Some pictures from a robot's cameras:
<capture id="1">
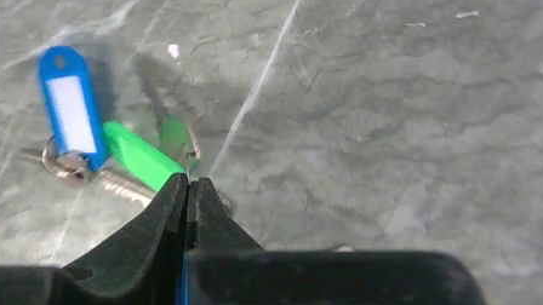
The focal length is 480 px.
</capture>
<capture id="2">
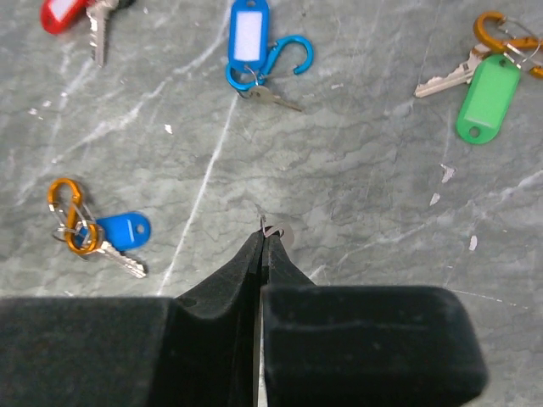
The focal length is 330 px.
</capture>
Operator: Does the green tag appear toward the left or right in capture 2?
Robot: Right.
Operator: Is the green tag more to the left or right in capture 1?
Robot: Left.
